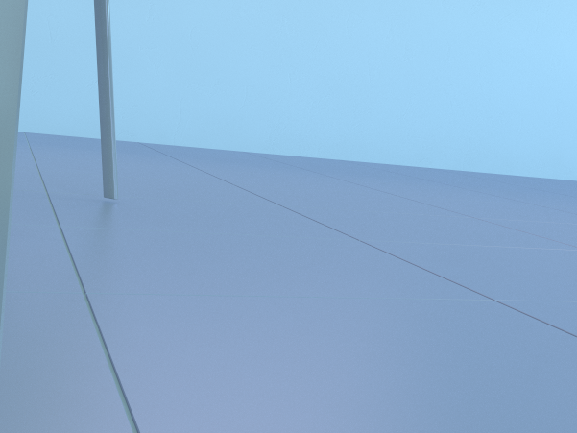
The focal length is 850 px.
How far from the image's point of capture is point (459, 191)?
7.51 ft

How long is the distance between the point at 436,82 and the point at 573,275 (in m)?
2.50

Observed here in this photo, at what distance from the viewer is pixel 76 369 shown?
52 centimetres

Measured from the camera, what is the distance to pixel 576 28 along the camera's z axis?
3.57m

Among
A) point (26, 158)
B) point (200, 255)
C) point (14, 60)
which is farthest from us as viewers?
point (26, 158)

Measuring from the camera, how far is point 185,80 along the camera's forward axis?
319cm

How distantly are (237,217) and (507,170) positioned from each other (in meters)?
2.52

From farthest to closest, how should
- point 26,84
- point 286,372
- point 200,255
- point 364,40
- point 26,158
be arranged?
point 364,40, point 26,84, point 26,158, point 200,255, point 286,372

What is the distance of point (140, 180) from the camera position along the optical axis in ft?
5.59

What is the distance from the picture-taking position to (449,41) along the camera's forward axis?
3.43 metres

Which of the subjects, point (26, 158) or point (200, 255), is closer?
point (200, 255)

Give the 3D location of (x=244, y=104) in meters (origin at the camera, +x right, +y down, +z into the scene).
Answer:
(-0.17, -0.43, 3.26)

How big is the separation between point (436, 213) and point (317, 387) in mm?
1147

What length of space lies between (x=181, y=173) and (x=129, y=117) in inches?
49.0

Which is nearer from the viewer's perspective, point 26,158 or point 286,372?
point 286,372

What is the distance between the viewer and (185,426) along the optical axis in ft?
1.44

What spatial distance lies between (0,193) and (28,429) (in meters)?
0.14

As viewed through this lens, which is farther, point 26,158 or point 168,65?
point 168,65

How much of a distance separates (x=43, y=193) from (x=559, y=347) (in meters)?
0.92

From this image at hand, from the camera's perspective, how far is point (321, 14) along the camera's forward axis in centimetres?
328

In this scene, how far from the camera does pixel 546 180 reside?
3.47m

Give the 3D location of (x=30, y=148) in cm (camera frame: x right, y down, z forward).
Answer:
(-69, -18, 234)

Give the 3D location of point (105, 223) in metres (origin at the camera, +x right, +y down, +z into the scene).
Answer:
(-0.23, 0.01, 1.10)
